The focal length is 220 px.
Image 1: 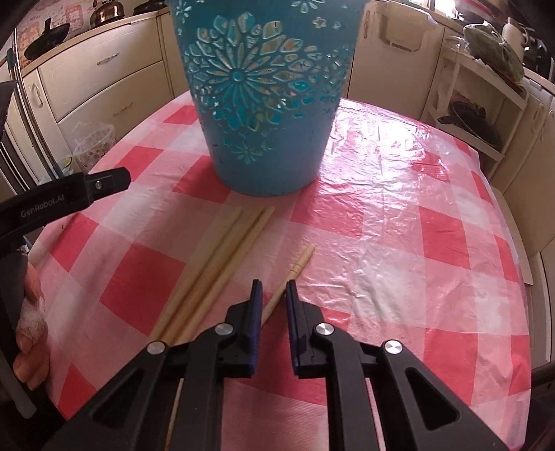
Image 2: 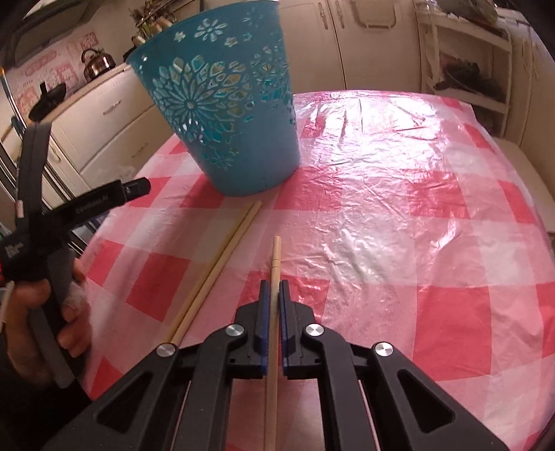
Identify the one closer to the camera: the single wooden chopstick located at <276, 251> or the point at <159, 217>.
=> The single wooden chopstick located at <276, 251>
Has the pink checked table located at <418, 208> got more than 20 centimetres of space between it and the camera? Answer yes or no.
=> No
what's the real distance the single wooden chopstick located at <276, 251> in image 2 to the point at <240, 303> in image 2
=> 4.2 centimetres
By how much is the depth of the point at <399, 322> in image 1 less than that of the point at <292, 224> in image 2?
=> 5.4 centimetres
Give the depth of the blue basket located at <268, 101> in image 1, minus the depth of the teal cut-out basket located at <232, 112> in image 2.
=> -2.7 centimetres
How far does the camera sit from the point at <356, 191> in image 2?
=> 17.1 centimetres
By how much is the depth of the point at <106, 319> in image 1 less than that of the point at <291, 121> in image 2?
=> 6.7 centimetres
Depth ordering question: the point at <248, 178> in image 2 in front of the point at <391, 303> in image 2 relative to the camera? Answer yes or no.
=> No
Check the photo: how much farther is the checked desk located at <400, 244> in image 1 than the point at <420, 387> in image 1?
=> 10.6 centimetres
